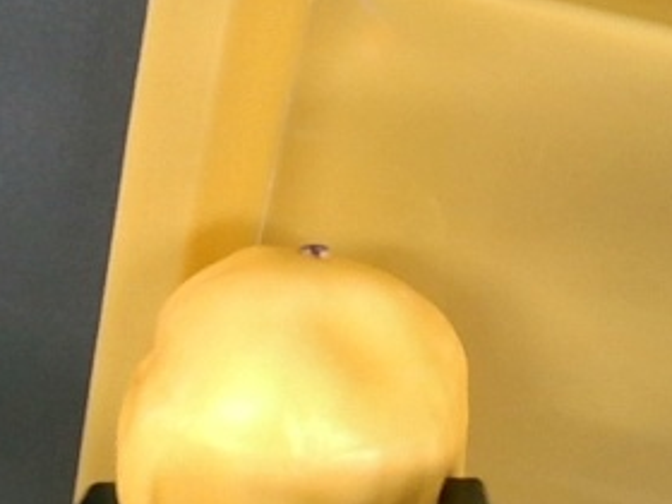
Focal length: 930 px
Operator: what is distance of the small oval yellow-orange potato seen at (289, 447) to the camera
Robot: Depth: 13.7 centimetres.
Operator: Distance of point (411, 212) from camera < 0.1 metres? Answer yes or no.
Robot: no
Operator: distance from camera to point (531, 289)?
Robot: The depth is 19.4 centimetres.
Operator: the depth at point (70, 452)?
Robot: That's 22.0 centimetres.
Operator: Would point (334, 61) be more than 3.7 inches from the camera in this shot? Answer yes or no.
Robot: yes
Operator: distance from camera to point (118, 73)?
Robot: 18.9 centimetres from the camera.
